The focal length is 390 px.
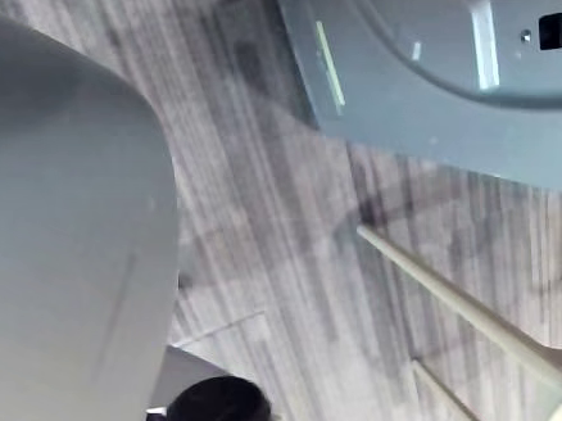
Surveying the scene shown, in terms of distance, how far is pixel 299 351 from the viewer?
770mm

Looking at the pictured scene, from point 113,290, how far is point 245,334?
70.9 cm

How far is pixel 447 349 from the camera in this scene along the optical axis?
844mm

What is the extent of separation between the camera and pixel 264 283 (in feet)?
2.354

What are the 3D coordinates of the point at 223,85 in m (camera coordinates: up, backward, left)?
(0.191, -0.605, 0.085)

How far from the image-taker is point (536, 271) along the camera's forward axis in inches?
33.29

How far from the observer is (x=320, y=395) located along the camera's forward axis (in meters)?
0.807

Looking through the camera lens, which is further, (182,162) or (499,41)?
(182,162)

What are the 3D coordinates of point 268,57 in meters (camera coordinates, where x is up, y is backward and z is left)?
(0.238, -0.607, 0.017)

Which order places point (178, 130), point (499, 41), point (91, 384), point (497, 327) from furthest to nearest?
1. point (178, 130)
2. point (497, 327)
3. point (499, 41)
4. point (91, 384)

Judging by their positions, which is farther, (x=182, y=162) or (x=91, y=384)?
(x=182, y=162)

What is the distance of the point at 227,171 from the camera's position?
2.123 feet

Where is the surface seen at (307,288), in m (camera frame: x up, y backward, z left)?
(-0.148, -0.739, -0.051)

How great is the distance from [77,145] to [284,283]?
2.246ft

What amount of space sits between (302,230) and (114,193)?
2.129ft

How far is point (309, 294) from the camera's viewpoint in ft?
2.442

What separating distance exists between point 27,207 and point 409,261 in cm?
52.9

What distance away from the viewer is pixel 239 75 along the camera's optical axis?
23.82 inches

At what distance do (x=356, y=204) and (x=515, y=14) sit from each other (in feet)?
1.629

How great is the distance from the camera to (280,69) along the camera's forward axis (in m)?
0.615

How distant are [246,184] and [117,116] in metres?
0.593

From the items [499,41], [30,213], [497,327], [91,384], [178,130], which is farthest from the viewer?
[178,130]

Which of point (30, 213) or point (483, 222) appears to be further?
point (483, 222)
